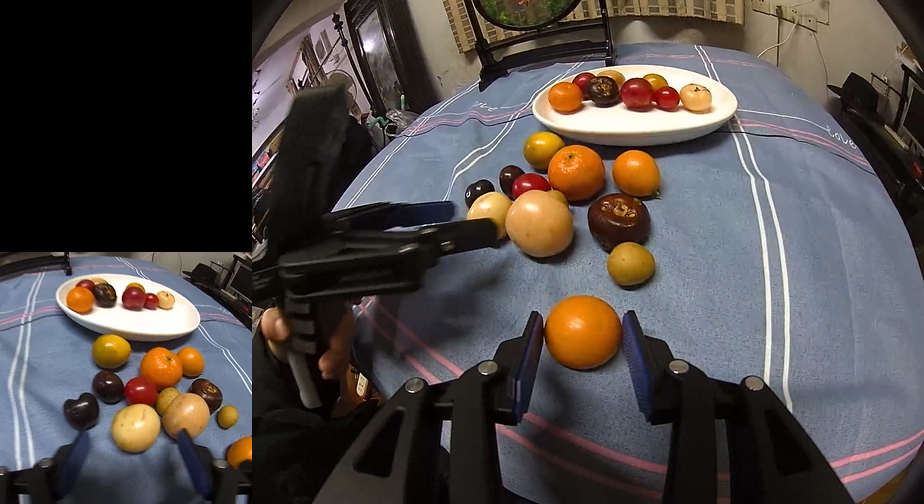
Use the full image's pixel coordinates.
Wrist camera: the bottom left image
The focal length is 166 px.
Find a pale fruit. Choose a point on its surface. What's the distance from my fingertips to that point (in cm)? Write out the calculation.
Where the fingertips would meet: pixel (131, 430), depth ≈ 13.1 cm
Pale fruit: pixel (135, 427), depth ≈ 11.5 cm
Forward = object depth − fingertip depth = 11.5 − 13.1 = -1.6 cm
Right of the fingertips ≈ 0.2 cm
Down from the fingertips ≈ -0.6 cm
Total distance = √(forward² + right² + down²) = √((-1.6)² + 0.2² + (-0.6)²) = 1.7 cm
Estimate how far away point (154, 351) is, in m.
0.166
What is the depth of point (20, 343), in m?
0.186
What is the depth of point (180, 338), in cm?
25.0
